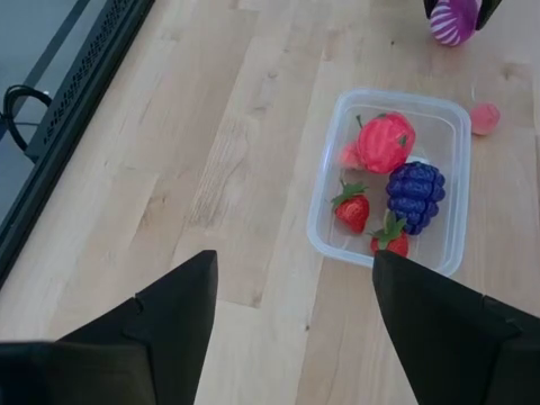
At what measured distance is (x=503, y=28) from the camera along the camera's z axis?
0.444 meters

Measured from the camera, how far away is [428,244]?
13.24 inches

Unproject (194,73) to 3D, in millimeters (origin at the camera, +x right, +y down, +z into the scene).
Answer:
(-95, -161, 454)

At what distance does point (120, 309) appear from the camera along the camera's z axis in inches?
2.67

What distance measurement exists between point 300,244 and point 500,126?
24.7cm

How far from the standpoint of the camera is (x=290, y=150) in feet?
1.296

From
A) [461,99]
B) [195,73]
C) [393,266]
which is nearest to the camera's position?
[393,266]

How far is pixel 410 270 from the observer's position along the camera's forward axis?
0.088 meters

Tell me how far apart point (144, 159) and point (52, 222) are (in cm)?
11.7

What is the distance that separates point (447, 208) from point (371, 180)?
7.5 centimetres

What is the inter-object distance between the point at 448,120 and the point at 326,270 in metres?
0.182

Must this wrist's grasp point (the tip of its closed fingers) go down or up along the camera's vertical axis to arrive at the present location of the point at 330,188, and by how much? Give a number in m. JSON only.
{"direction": "up", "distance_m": 0.033}

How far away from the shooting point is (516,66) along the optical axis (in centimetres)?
41.8

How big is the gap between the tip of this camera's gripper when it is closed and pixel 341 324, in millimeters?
228

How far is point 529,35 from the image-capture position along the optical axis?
436mm

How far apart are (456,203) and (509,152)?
0.407 ft

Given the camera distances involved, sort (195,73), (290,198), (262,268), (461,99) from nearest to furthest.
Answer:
(262,268), (290,198), (461,99), (195,73)

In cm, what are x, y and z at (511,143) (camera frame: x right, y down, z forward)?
(24.8, -6.1, 37.5)

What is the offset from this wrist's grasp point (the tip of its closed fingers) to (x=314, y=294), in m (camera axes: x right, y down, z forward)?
(0.031, 0.062, 0.218)

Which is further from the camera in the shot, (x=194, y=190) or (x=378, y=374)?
(x=194, y=190)

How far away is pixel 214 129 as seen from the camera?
414 millimetres

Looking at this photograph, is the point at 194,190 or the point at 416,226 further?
the point at 194,190

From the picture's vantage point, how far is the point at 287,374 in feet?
0.988

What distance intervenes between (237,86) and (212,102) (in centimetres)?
3.8

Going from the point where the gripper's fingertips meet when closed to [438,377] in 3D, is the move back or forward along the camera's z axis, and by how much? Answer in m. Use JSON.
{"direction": "back", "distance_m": 0.035}

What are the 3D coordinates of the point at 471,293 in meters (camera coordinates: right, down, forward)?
(0.043, 0.019, 0.077)

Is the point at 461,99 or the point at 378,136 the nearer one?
the point at 378,136
